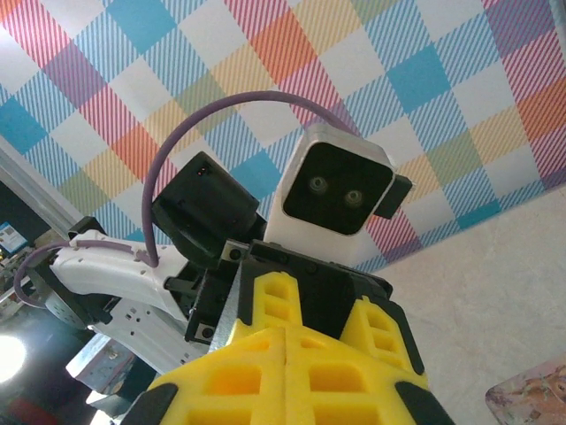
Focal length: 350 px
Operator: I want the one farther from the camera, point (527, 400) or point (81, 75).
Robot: point (81, 75)
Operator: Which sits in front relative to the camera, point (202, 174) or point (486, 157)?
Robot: point (202, 174)
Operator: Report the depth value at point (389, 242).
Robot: 31 inches
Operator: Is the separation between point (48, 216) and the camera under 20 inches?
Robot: no
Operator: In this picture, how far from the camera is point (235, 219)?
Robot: 9 inches
